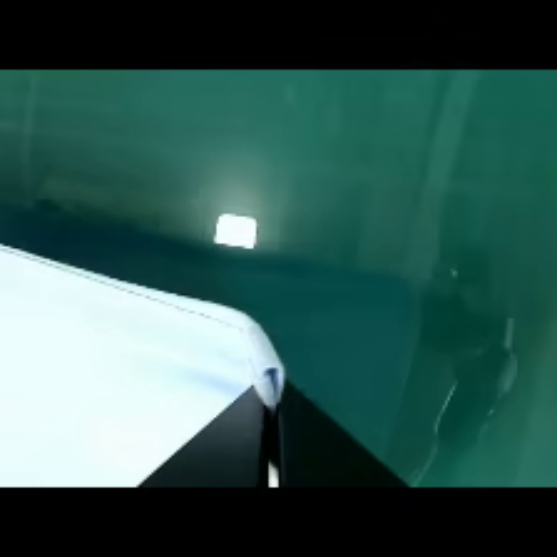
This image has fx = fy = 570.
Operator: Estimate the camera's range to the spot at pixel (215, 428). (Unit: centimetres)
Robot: Around 12.9 centimetres.
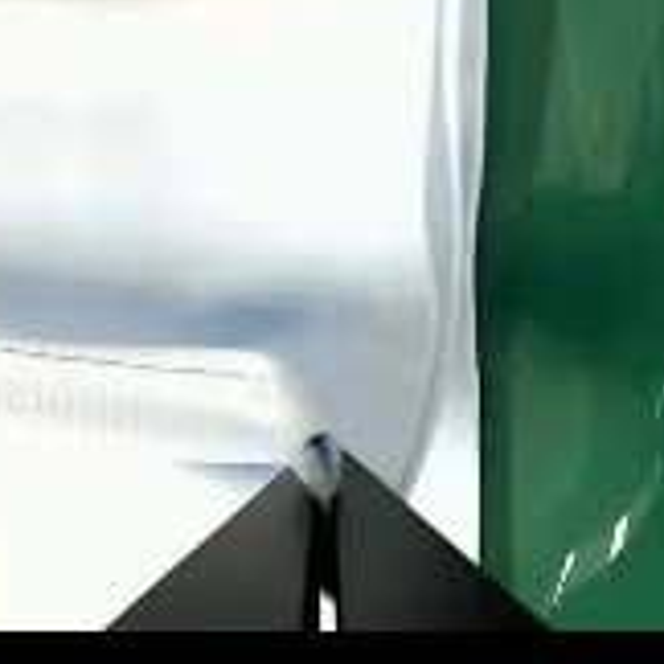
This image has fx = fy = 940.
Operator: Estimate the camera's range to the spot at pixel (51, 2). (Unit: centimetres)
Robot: Around 21.6 centimetres.
